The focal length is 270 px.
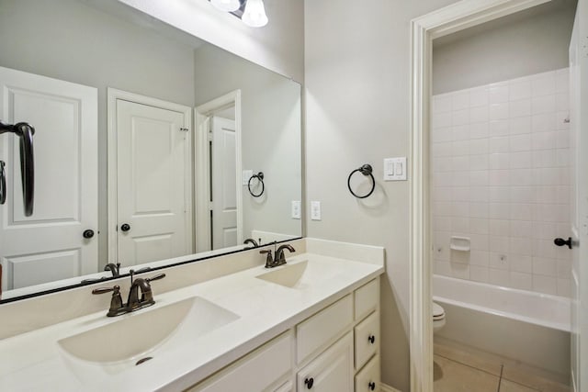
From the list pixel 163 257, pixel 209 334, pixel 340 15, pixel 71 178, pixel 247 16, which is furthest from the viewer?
pixel 340 15

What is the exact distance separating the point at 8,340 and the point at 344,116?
1.67 m

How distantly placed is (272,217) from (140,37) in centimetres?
110

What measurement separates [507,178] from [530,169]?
0.55 ft

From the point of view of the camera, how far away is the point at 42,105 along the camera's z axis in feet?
2.82

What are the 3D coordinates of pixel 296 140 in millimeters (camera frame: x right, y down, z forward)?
(16, -379, 1794)

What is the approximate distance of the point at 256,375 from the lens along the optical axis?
771mm

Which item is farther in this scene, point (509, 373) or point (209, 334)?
point (509, 373)

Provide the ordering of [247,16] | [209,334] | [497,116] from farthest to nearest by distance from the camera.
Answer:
[497,116]
[247,16]
[209,334]

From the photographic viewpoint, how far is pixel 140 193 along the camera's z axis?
1.08m

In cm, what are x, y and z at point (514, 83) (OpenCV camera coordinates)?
(190, -98, 229)

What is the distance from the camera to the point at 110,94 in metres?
1.00

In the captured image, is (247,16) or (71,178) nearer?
(71,178)

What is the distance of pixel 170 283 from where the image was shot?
111 cm

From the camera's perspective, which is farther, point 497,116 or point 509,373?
point 497,116

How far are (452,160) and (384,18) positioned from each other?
1712 mm

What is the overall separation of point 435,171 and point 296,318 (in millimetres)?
2465

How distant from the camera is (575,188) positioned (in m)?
1.25

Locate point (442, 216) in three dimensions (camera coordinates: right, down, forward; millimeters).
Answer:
(1508, 205, 2695)

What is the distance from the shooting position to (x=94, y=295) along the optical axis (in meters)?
0.91

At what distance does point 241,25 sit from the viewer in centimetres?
141

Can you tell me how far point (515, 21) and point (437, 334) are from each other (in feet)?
8.89

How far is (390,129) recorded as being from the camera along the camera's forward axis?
4.70ft
